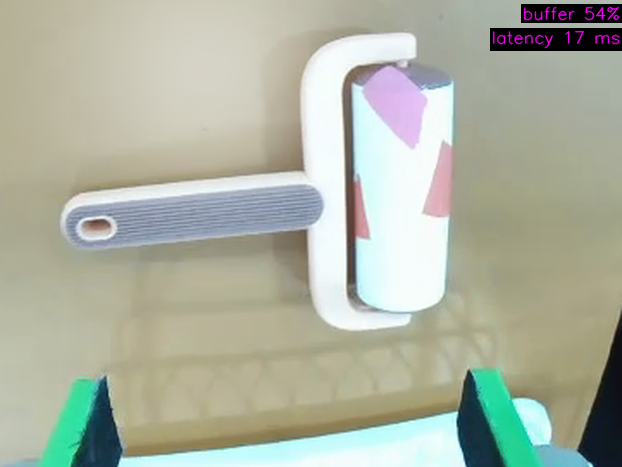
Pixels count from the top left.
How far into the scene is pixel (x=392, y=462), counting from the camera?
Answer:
Approximately 32.8 centimetres.
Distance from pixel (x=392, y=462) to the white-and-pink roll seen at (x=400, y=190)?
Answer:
Around 16.3 centimetres.
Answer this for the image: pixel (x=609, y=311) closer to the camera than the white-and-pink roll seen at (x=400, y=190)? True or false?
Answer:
False.
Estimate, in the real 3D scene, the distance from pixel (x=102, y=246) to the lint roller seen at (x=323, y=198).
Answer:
They're about 9.7 centimetres apart.
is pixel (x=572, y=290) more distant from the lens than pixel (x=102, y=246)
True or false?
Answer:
True.
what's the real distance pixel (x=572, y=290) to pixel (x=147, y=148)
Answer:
About 25.4 centimetres, straight-line.
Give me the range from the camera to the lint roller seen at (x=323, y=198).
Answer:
Roughly 26.7 centimetres.
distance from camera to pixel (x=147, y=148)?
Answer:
Around 26.4 centimetres.
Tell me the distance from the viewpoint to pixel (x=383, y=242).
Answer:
That's 26.2 centimetres.
